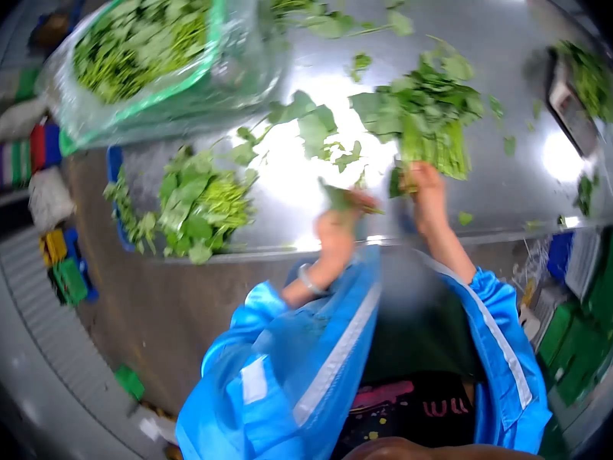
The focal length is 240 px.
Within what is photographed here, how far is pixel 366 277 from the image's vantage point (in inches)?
12.76

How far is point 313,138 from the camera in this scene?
0.55m

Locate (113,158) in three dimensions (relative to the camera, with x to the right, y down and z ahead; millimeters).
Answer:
(-1093, -422, 961)

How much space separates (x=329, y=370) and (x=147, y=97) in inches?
19.57

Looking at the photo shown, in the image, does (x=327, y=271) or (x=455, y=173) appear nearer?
(x=327, y=271)

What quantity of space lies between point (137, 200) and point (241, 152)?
1.577ft

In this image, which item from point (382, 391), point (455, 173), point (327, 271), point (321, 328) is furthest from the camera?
point (455, 173)

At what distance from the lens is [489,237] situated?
547 millimetres

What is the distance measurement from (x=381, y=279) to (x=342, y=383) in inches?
6.58

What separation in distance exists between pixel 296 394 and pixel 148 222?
810mm

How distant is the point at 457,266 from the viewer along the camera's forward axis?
0.32 meters

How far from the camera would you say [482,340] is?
7.29 inches

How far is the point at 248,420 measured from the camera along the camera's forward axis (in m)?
0.14

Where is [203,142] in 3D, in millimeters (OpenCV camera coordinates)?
(-305, -266, 623)

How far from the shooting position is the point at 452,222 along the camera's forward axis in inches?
21.76

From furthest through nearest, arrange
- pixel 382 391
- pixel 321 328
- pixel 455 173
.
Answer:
pixel 455 173, pixel 321 328, pixel 382 391

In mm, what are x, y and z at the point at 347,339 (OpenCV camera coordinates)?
(43, 112, 223)

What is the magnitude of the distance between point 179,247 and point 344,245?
0.48 metres

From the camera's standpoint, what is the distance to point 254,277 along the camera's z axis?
166.4 centimetres

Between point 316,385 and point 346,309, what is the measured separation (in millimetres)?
104

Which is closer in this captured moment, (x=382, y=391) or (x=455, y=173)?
(x=382, y=391)

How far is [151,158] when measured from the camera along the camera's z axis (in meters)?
0.66
